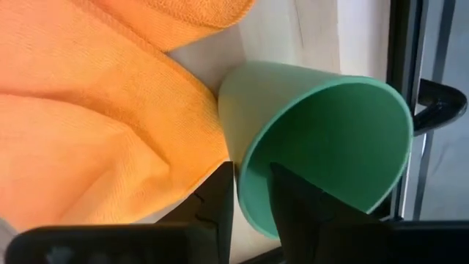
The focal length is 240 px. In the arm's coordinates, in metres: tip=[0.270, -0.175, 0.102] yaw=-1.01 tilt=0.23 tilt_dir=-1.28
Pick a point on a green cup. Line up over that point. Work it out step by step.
Green cup: at (322, 139)
Spot straight below the gripper: (224, 113)
Offset right in the image ≈ 0.059 m
Offset up in the image ≈ -0.008 m
Image right, in the arm's axes = (cos(yaw), sin(yaw)) = (cos(-1.01), sin(-1.01)) = (0.532, -0.847)
Image up, in the arm's axes = (-sin(yaw), cos(yaw)) = (0.847, 0.532)
Move = offset right × image right + offset up × image up = 0.059 × (0.532, -0.847) + (-0.008) × (0.847, 0.532) = (0.025, -0.054) m
New position = tip + move = (0.270, -0.175) + (0.025, -0.054) = (0.295, -0.229) m
Distance to move = √(0.025² + (-0.054)²) = 0.060 m
Already lined up (within 0.02 m)? 0.060 ≥ 0.02, so no
